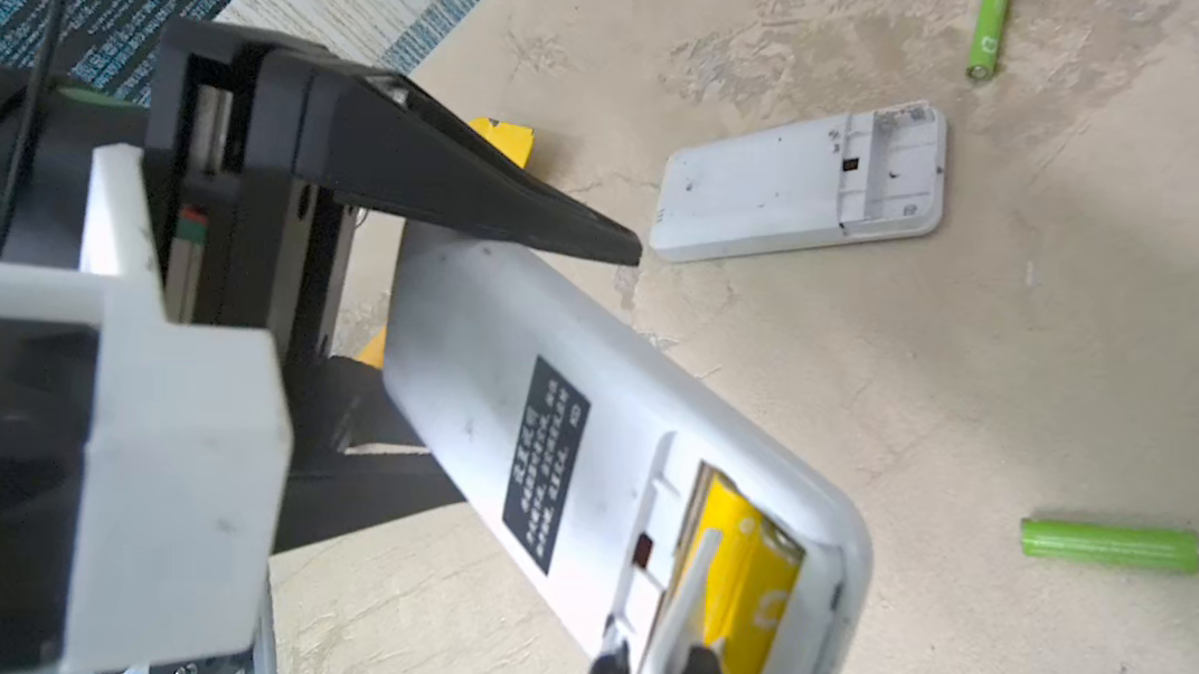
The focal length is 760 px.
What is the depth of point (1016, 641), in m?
0.219
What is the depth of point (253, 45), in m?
0.147
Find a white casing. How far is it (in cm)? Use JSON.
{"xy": [768, 190], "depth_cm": 32.1}
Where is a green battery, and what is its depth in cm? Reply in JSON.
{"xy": [1149, 549], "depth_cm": 20.4}
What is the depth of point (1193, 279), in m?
0.236
